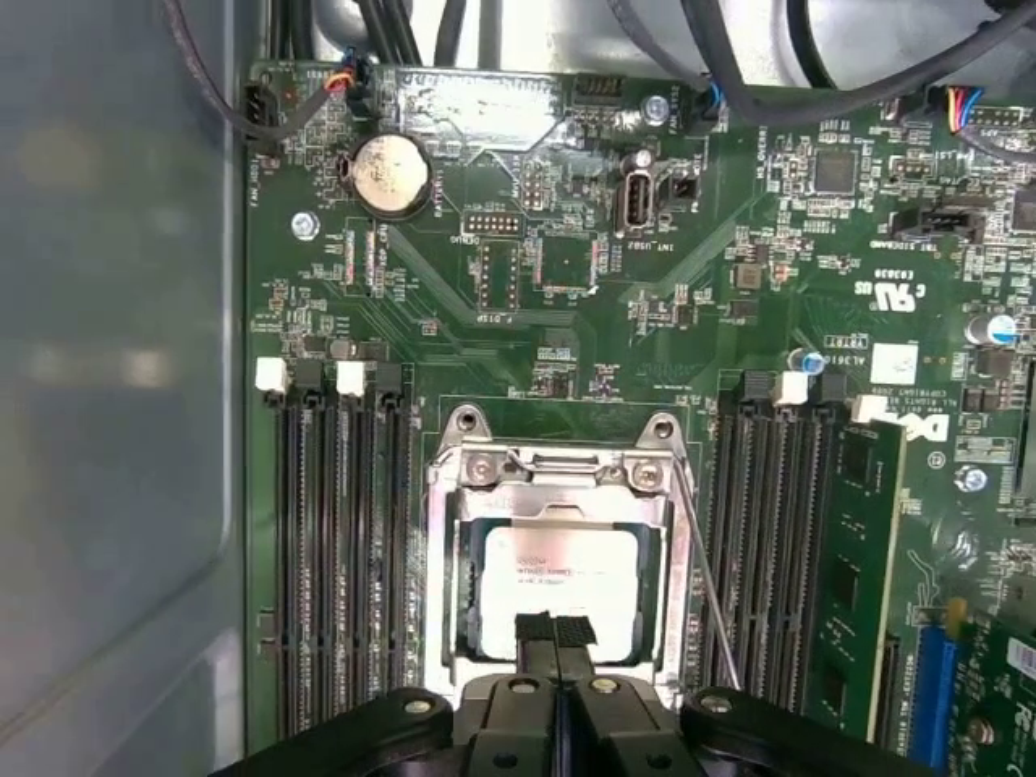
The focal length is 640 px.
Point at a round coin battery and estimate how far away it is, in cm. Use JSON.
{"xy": [389, 174], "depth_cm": 17.2}
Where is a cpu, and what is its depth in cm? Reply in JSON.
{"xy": [557, 577], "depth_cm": 18.3}
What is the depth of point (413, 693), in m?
0.107
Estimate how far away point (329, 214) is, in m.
0.179
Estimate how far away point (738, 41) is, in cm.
19.0
